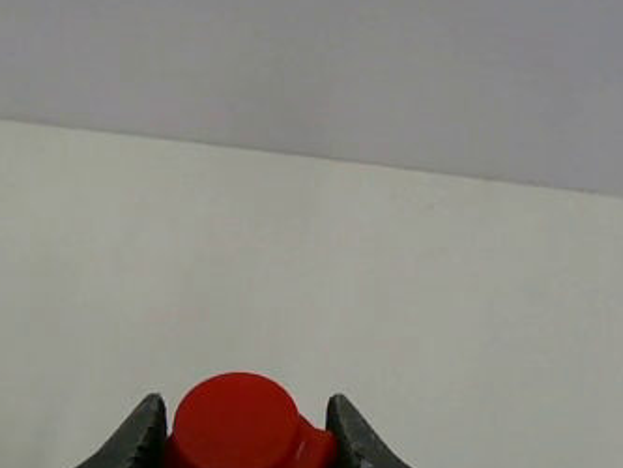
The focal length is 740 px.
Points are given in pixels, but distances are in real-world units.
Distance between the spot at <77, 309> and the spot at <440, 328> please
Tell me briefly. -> My estimate is 208 millimeters.
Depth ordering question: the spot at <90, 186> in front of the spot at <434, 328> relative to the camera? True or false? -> False
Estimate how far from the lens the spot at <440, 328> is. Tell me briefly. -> 416 millimeters or so.
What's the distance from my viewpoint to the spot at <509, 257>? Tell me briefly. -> The spot at <509, 257> sits about 457 millimeters away.
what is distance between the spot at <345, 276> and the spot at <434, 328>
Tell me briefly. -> Around 62 millimeters, point to point.
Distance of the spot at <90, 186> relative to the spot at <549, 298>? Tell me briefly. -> Around 299 millimeters.
